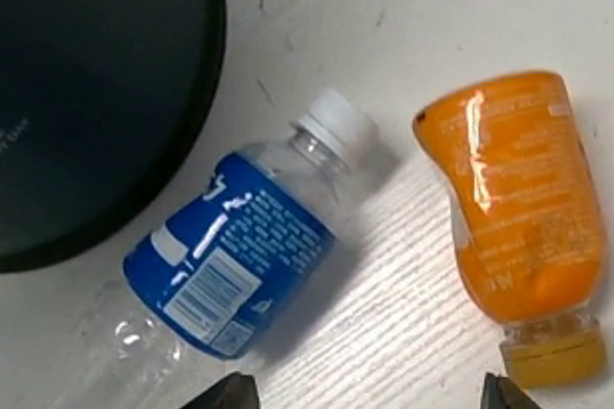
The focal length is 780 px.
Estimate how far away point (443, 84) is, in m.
0.353
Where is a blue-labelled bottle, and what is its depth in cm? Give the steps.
Position in the image: (216, 272)
Opposite edges: (136, 246), (242, 352)
Apparent size = √((242 − 136)² + (352 − 246)²) = 150 px
Real size ≈ 5.9 cm
Distance from the camera = focal length × real size ÷ apparent size = 780 × 5.9 ÷ 150 = 30.7 cm
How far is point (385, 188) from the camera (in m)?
0.354
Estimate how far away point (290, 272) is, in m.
0.312
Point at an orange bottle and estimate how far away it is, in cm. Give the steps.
Position in the image: (531, 242)
Opposite edges: (481, 82), (577, 380)
Apparent size = √((577 − 481)² + (380 − 82)²) = 313 px
Real size ≈ 11.8 cm
Distance from the camera = focal length × real size ÷ apparent size = 780 × 11.8 ÷ 313 = 29.4 cm
